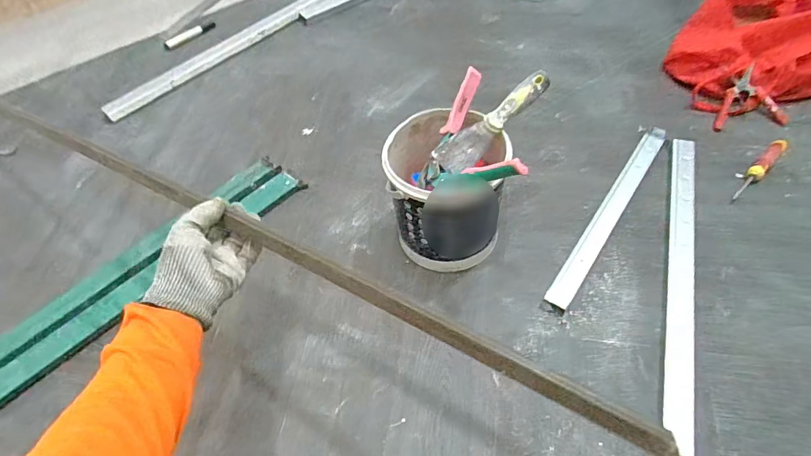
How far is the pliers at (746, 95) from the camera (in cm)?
89.4
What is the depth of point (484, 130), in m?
0.62
